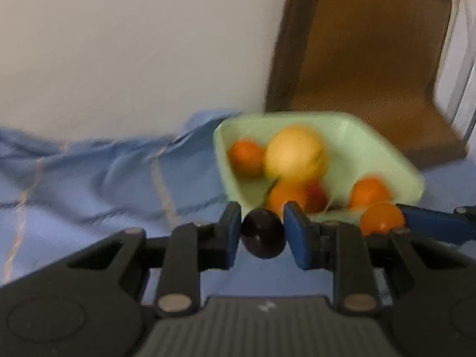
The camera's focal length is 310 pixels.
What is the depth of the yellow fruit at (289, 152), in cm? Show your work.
Actual size ≈ 5.9 cm
Opposite edges: (266, 149), (327, 159)
Size in pixels = sqrt((327 - 266)^2 + (159 - 149)^2) = 62 px
Distance = focal length * actual size / size in pixels = 310 * 5.9 / 62 = 29.5 cm
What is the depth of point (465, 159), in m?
0.455
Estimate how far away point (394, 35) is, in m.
0.433
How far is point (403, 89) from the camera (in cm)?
51.1
